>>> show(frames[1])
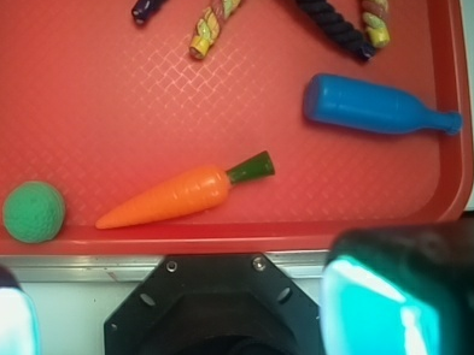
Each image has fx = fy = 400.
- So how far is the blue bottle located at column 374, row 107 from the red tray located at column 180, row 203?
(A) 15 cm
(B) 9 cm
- (A)
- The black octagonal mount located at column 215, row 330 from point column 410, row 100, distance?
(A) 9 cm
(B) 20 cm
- (B)
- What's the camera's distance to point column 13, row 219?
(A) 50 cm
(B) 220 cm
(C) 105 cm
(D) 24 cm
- (D)
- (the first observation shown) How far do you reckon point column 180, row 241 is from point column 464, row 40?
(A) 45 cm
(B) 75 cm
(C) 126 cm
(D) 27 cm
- (D)
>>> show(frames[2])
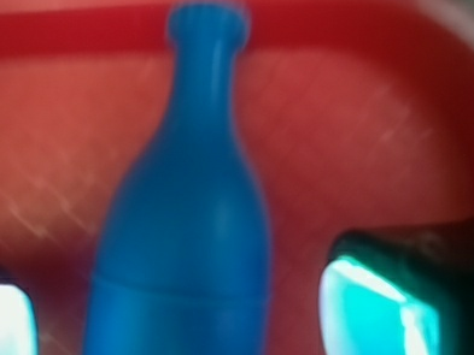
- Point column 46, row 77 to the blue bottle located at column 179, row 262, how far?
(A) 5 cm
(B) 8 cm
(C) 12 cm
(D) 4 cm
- (A)
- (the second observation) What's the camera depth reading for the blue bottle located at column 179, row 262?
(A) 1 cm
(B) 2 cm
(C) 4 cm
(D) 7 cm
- (D)
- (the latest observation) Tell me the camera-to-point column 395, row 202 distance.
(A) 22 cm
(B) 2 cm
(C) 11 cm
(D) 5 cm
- (C)
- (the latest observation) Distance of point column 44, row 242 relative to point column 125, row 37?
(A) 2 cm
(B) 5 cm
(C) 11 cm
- (B)
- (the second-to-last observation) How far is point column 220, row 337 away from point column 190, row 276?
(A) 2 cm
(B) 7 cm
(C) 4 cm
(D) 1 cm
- (B)
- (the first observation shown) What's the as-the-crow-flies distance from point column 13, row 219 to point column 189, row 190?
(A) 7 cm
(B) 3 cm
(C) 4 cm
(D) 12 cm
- (D)
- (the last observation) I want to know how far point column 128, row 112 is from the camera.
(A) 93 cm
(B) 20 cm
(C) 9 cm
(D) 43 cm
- (C)
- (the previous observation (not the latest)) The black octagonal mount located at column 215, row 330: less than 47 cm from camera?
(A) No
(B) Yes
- (B)
